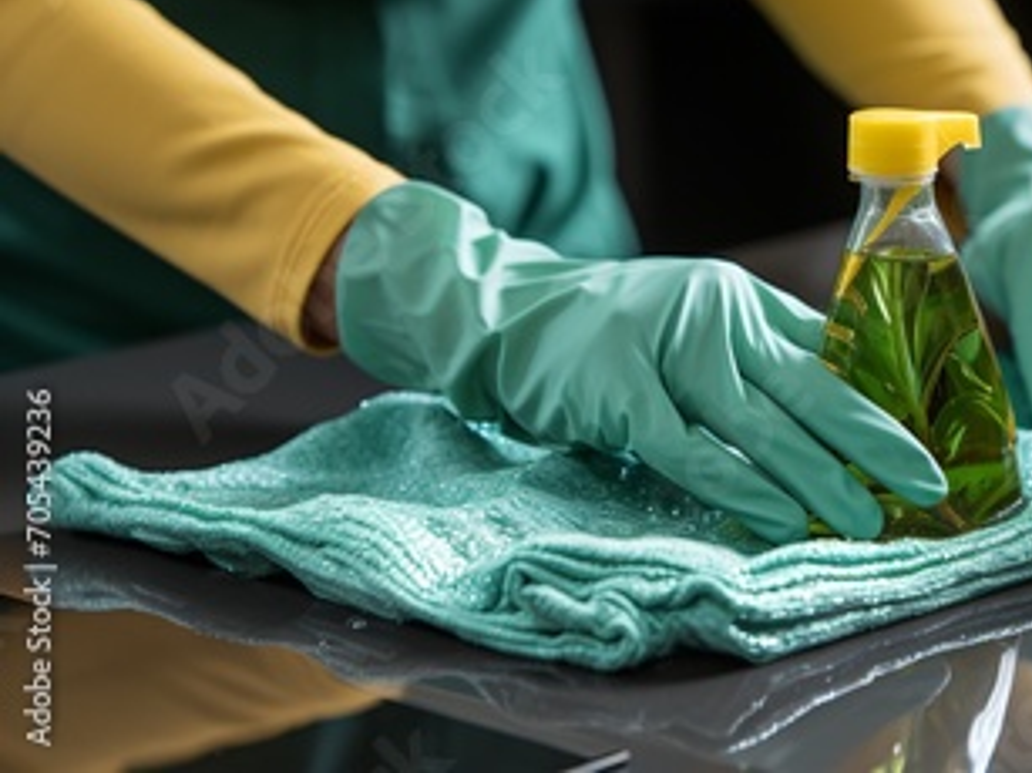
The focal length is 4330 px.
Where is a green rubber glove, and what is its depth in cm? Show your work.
Position in the image: (620, 364)
Edges: (344, 257), (942, 485)
Size in pixels = √((942 - 344)² + (485 - 257)²) = 640 px
Physical size ≈ 22.7 cm
Depth = focal length × physical size / size in pixels = 4330 × 22.7 / 640 = 153.6 cm
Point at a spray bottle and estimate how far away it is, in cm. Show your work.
Position in the image: (919, 324)
Edges: (882, 112), (959, 532)
Size in pixels = √((959 - 882)² + (532 - 112)²) = 427 px
Physical size ≈ 14.9 cm
Depth = focal length × physical size / size in pixels = 4330 × 14.9 / 427 = 151.1 cm
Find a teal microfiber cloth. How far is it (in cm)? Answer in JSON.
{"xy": [630, 536], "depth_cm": 150.0}
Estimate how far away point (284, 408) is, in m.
1.731
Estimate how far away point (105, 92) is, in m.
1.715
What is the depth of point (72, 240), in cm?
198.0
